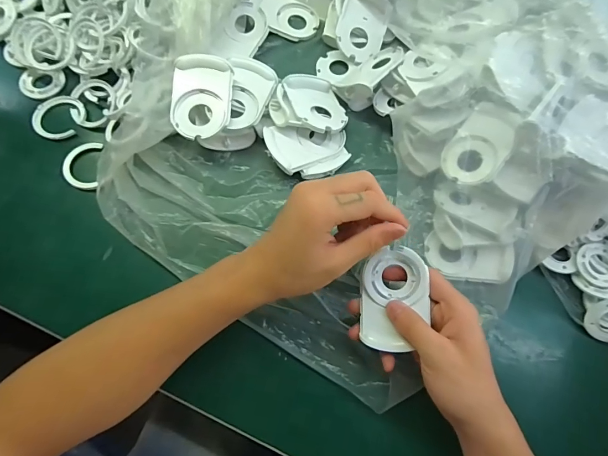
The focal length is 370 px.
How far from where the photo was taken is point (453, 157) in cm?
35.5

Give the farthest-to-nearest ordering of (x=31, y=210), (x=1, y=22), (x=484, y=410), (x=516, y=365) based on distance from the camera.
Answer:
1. (x=1, y=22)
2. (x=31, y=210)
3. (x=516, y=365)
4. (x=484, y=410)

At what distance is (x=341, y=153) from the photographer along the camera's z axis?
1.281 ft

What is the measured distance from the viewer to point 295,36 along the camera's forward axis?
1.515ft

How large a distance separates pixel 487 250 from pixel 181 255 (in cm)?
30.2

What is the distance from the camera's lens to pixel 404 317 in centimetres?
28.3

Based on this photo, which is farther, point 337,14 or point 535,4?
point 337,14

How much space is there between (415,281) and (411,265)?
0.043 feet

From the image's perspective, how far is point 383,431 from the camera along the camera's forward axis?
33.2cm

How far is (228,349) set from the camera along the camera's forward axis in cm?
35.1

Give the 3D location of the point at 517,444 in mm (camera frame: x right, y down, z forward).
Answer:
(152, 154, 246)

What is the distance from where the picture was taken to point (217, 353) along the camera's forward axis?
348mm

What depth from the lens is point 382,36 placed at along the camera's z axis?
1.428 ft

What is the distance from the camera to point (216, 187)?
38.6cm

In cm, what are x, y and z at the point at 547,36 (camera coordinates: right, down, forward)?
(23.8, -18.7, 33.5)

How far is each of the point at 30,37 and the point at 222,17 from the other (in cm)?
20.5

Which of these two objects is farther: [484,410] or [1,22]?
[1,22]

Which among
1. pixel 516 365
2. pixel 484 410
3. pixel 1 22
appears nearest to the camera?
pixel 484 410

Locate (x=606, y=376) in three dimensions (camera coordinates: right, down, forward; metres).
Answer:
(0.297, 0.145, 0.331)

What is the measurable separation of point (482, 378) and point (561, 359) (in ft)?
0.479

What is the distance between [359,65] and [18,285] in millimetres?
419

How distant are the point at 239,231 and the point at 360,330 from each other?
0.147 metres
